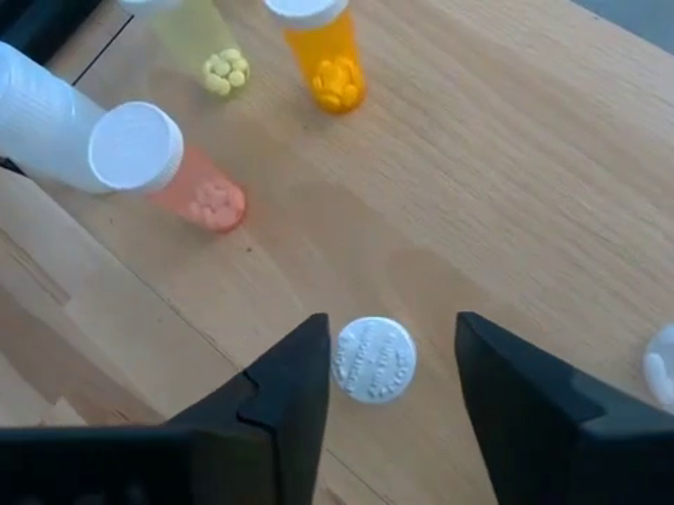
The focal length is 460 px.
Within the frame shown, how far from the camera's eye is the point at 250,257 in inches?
7.22

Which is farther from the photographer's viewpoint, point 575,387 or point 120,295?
point 120,295

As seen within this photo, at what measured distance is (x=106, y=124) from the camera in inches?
5.17

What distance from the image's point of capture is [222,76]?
0.638 ft

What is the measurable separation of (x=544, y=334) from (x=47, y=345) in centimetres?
35.9

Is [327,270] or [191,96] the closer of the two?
[327,270]

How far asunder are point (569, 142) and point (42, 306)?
38.3 cm

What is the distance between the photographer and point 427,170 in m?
0.179

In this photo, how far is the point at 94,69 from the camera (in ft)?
0.707

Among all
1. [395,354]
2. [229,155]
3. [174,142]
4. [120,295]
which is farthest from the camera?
[120,295]

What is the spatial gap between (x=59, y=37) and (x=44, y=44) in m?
0.014

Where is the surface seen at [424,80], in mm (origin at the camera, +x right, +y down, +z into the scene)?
(37, -72, 187)

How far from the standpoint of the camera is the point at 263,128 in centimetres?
19.6

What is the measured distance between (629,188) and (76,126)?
0.665 ft

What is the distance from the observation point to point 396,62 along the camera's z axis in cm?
19.1

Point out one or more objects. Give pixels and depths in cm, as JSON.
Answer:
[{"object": "white-capped bottle", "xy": [374, 359], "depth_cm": 10.1}]

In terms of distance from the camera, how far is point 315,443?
86 millimetres

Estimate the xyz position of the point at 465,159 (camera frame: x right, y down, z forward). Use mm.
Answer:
(51, -37, 177)
